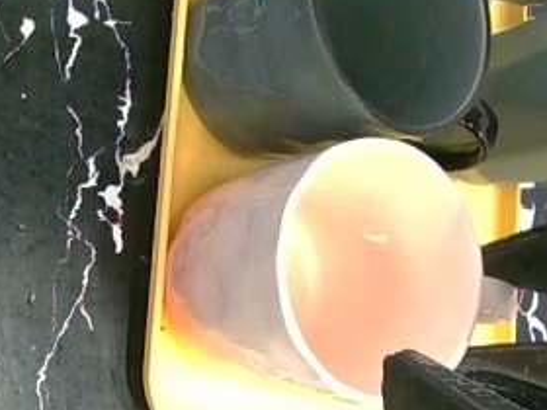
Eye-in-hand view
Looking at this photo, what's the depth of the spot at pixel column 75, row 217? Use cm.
28.5

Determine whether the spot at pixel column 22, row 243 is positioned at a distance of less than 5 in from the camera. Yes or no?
no

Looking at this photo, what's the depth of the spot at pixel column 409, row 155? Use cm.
26.7

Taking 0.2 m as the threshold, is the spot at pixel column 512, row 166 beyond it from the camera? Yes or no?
yes

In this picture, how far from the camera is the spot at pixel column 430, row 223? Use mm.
286

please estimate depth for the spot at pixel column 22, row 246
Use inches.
10.7

